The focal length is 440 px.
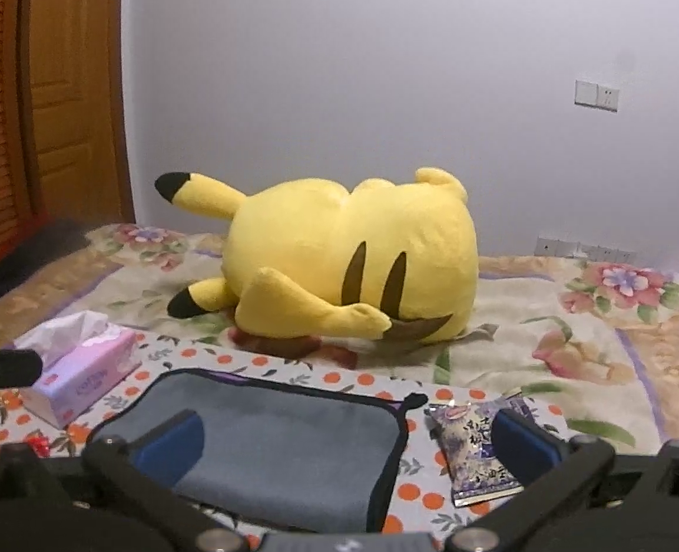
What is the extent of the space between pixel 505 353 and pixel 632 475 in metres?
0.564

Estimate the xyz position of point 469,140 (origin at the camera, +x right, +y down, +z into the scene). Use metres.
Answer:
(0.468, -0.501, 1.489)

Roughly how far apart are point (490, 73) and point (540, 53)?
206 millimetres

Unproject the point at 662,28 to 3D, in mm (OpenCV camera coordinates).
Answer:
(1178, -955, 1084)

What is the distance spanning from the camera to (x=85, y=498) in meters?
0.075

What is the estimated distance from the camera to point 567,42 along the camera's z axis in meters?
1.243

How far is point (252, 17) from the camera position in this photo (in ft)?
4.960

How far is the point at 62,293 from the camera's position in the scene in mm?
726

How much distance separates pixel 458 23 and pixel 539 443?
1609 mm

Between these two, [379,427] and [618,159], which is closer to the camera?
[379,427]

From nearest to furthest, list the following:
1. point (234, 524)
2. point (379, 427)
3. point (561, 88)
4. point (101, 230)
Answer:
point (234, 524)
point (379, 427)
point (101, 230)
point (561, 88)

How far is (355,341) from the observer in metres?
0.645

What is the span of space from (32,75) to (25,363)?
1.680m

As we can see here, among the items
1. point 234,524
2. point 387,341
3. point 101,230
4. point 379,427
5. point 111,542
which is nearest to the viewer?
point 111,542

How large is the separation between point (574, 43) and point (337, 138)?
0.978 m

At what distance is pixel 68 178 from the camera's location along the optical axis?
4.999ft

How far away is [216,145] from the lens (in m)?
1.763

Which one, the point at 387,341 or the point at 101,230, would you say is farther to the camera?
the point at 101,230

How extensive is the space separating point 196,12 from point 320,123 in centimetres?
76.8

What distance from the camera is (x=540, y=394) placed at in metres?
0.504

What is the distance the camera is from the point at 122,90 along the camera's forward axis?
1.729m

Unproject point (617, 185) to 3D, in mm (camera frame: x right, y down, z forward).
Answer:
(1035, -361, 1373)

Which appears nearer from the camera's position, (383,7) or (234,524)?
(234,524)
